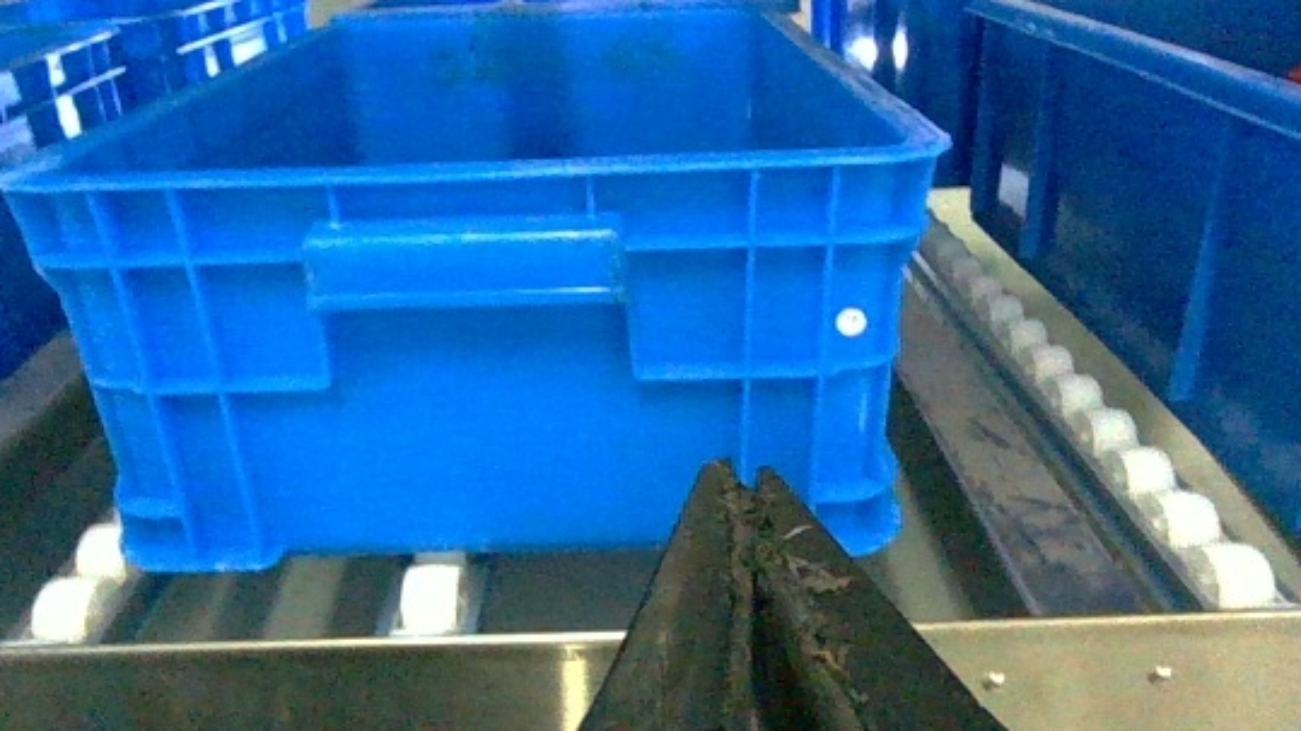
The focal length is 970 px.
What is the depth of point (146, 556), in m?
0.39
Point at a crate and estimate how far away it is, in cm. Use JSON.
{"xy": [459, 307], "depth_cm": 31.7}
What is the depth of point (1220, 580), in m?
0.39
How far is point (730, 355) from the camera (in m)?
0.34
